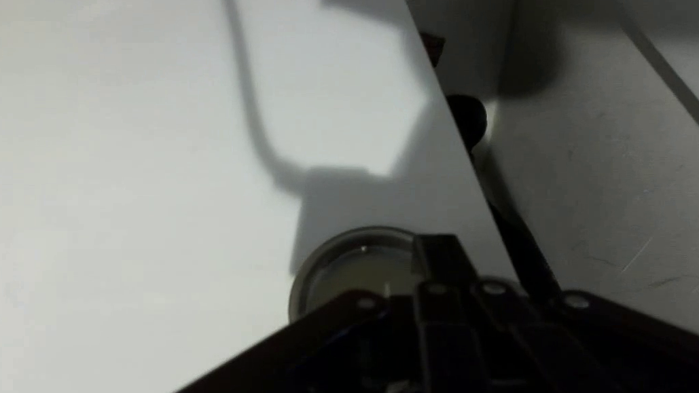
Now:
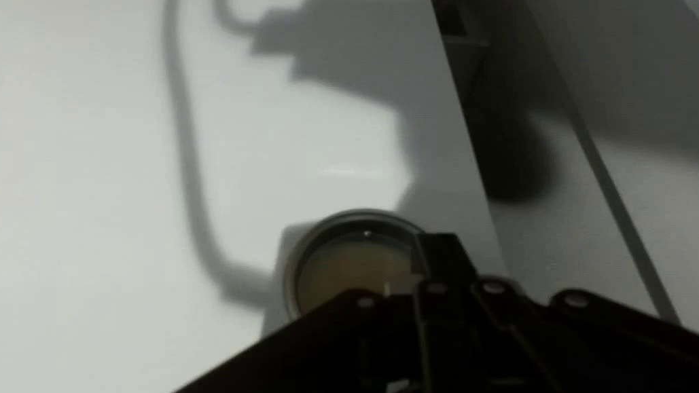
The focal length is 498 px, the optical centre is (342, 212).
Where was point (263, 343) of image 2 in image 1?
on the gripper
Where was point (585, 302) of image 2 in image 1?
on the gripper
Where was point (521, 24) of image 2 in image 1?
out of view
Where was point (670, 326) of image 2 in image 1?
on the gripper
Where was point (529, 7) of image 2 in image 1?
out of view
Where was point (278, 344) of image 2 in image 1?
on the gripper
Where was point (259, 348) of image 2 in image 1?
on the gripper
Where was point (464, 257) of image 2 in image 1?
on the gripper
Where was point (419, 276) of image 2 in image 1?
on the gripper
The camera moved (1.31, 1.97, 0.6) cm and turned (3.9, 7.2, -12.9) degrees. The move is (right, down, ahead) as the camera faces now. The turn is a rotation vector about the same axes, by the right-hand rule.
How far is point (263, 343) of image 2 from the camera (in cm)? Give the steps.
In image 1: it moves with the camera, so can't triangulate
Depth ≈ 10.5 cm
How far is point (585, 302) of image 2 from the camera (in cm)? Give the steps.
In image 1: it moves with the camera, so can't triangulate
Depth ≈ 11.9 cm
